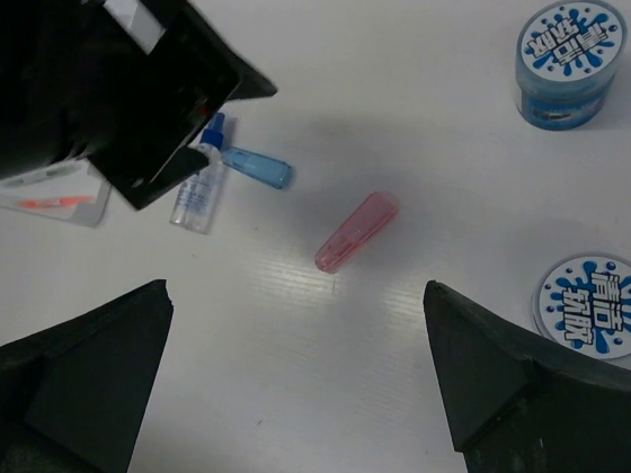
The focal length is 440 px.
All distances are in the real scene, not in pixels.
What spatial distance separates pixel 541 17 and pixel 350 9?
0.685 ft

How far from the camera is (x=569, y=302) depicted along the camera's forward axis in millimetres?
255

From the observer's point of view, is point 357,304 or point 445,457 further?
point 357,304

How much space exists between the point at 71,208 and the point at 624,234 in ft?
1.89

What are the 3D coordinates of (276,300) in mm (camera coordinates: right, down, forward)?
(-36, 59, 409)

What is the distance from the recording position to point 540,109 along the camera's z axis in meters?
0.32

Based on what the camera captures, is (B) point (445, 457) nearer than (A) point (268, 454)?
Yes

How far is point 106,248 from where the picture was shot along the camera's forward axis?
1.689 feet

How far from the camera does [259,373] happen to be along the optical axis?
1.311 ft

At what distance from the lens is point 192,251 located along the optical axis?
18.18 inches

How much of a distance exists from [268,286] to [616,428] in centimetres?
37.1

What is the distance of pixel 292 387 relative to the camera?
15.12 inches

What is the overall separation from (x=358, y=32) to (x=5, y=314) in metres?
0.55

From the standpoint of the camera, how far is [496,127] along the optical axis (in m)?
0.36

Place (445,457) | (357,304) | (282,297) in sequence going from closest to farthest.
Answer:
(445,457) → (357,304) → (282,297)

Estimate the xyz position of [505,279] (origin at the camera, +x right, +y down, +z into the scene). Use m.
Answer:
(0.144, 0.033, 0.334)

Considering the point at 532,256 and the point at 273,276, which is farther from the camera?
the point at 273,276

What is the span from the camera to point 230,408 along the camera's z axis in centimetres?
40.4

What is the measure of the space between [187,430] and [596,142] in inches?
16.87

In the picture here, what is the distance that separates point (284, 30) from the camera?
1.568 feet

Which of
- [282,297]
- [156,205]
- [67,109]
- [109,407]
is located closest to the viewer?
[109,407]

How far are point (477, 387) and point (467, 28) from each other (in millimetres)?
379

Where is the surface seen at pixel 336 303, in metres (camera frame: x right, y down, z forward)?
(0.018, 0.058, 0.385)
